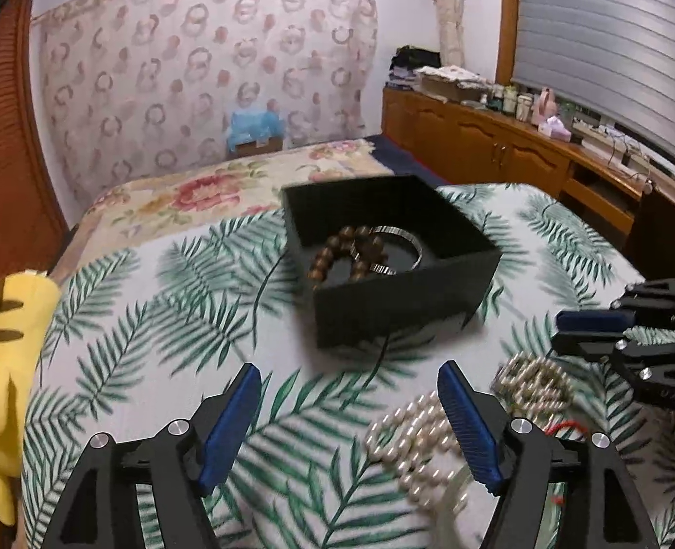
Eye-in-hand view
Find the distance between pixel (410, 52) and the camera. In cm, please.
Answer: 163.7
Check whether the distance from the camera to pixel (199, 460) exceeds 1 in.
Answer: Yep.
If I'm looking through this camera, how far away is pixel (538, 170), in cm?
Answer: 108.4
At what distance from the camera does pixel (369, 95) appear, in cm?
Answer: 196.4
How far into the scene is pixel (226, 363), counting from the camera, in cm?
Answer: 17.9
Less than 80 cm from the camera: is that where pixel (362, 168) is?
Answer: Nope.
